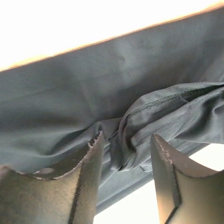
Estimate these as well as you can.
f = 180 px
Measure the sideways offset of the shirt at column 76, row 79 from the jaws.
Left by 4.1 centimetres
In the direction the fingers point, how far is the shirt at column 76, row 79 ahead of the jaws?
3.2 centimetres
